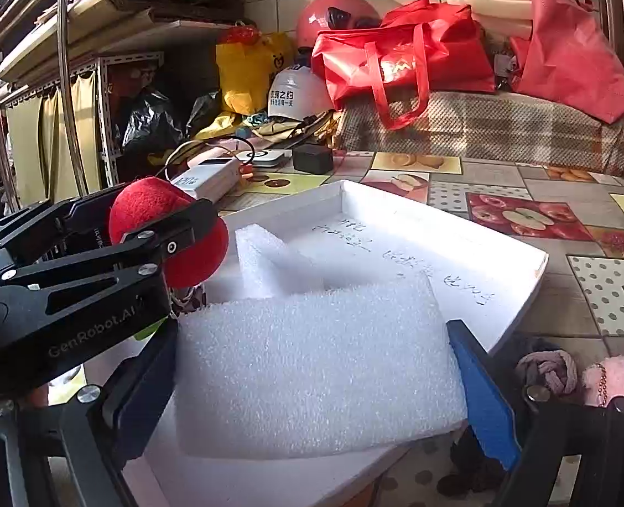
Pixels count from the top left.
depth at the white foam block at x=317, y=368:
0.099 meters
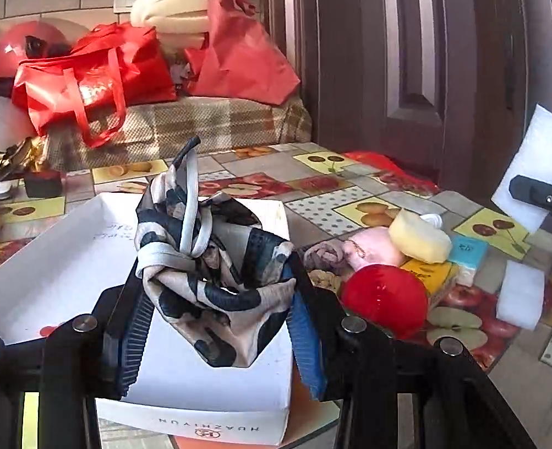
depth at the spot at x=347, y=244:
0.336 meters
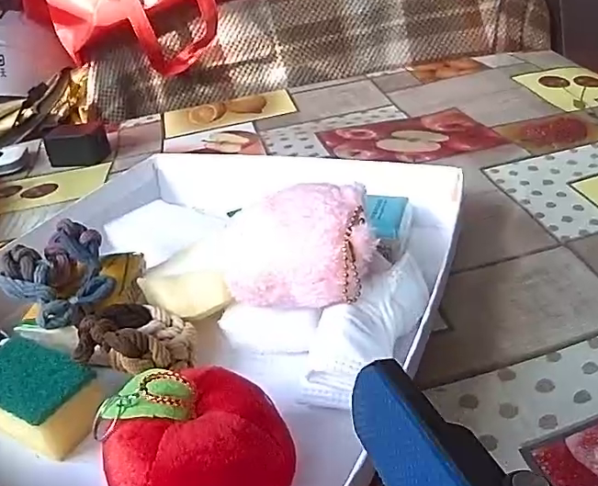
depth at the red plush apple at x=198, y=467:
0.161 meters
